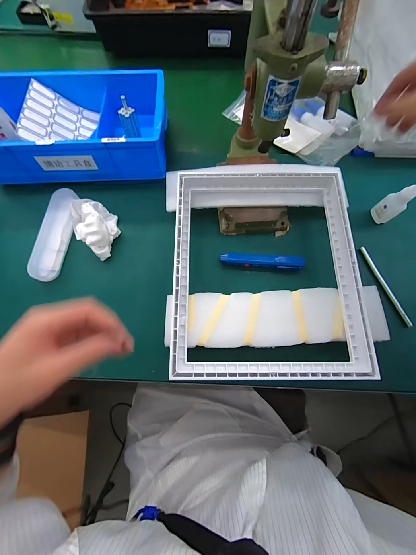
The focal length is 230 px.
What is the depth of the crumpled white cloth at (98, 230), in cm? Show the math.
Opposite edges: (100, 203), (100, 260)
Real span across the view: about 10.2 cm
Span in pixels = 260 - 203 = 57 px
Distance = focal length * real span / span in pixels = 230 * 10.2 / 57 = 41.2 cm
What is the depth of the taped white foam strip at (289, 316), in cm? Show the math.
Opposite edges: (186, 322), (384, 313)
Real span across the view: about 31.2 cm
Span in pixels = sqrt((384 - 186)^2 + (322 - 313)^2) = 198 px
Distance = focal length * real span / span in pixels = 230 * 31.2 / 198 = 36.2 cm
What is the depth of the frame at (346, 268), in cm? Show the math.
Opposite edges: (273, 164), (273, 380)
Real span across the view: about 33.9 cm
Span in pixels = 380 - 164 = 216 px
Distance = focal length * real span / span in pixels = 230 * 33.9 / 216 = 36.1 cm
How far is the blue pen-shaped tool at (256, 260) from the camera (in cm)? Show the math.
Opposite edges: (219, 259), (304, 264)
Real span across the view: about 15.1 cm
Span in pixels = sqrt((304 - 219)^2 + (264 - 259)^2) = 85 px
Distance = focal length * real span / span in pixels = 230 * 15.1 / 85 = 40.9 cm
